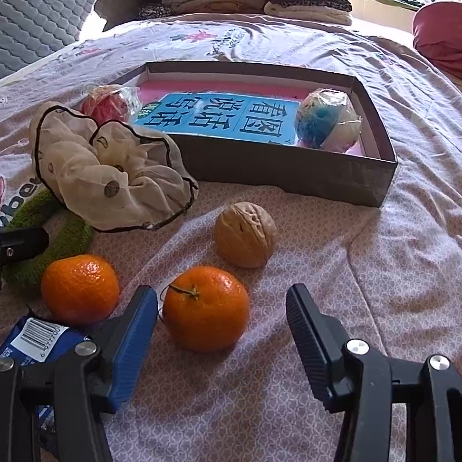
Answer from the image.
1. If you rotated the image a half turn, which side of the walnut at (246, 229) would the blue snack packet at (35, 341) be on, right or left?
right
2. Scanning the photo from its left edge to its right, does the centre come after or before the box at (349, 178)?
before
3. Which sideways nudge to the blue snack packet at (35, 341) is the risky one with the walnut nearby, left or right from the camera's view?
right
